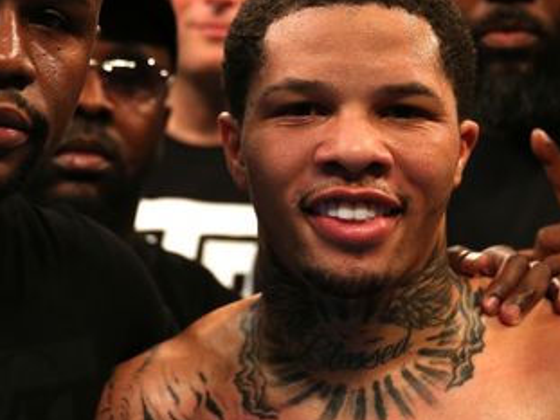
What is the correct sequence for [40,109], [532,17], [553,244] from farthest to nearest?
[532,17] > [553,244] > [40,109]

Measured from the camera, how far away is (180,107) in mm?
3211

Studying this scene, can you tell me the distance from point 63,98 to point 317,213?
28 centimetres

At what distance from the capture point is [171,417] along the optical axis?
1.83 meters

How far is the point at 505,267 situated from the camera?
1.89 m

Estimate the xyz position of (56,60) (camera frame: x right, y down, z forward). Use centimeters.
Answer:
(-22, -15, 173)

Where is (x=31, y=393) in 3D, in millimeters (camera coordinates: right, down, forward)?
(-244, 181, 1734)

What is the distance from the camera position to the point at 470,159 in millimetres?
2674

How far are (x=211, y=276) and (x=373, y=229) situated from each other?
0.66 m

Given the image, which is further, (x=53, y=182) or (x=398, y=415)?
(x=53, y=182)

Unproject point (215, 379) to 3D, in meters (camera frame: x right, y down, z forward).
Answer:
(-0.07, 0.18, 1.86)

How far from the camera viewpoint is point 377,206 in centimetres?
176

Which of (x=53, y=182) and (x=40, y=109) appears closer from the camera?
(x=40, y=109)

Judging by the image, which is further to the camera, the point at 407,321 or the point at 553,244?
the point at 553,244

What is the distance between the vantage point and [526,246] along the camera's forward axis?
99.7 inches

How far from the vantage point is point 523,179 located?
2639 mm

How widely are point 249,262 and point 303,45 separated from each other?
1041mm

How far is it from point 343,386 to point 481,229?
2.61 ft

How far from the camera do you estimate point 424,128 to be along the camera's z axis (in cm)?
179

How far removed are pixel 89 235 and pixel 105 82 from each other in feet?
2.07

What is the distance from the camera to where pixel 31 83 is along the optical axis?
1.70 meters

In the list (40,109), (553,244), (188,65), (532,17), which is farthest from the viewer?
(188,65)

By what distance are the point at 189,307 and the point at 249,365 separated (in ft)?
1.41
